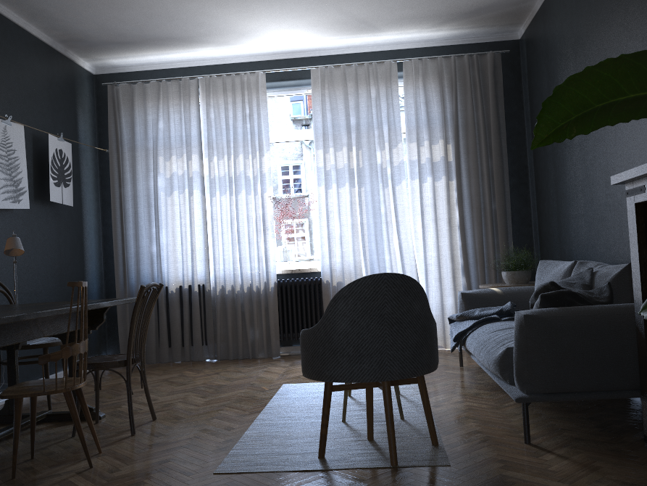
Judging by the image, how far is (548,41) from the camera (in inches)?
208

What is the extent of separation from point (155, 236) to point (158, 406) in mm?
2504

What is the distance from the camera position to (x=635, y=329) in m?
2.78

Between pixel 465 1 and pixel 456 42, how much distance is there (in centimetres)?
92

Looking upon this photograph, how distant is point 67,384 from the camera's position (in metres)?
3.02

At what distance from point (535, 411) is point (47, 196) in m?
4.28

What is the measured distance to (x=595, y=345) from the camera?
9.13ft

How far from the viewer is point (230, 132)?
6.30 meters

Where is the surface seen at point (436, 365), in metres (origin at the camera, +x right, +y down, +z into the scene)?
(0.51, 0.55, 2.89)

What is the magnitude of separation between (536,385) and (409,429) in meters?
0.71

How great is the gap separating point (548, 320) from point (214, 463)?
1.62 metres

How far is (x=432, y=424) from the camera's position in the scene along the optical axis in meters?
2.94

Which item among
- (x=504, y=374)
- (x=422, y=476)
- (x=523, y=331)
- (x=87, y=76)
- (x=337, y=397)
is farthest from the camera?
(x=87, y=76)

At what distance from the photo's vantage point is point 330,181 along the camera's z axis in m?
6.16

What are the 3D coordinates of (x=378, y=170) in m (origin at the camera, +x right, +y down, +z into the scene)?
(0.53, -0.70, 6.15)

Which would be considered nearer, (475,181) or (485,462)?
(485,462)

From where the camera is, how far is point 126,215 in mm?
6406

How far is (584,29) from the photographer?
14.4ft

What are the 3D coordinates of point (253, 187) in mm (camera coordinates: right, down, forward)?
(-682, -538, 6252)

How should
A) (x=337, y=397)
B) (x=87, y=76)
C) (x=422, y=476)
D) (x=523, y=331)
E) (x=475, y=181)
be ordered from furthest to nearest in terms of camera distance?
(x=87, y=76)
(x=475, y=181)
(x=337, y=397)
(x=523, y=331)
(x=422, y=476)

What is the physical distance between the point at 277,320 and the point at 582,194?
301cm

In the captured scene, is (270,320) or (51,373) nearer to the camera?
(51,373)
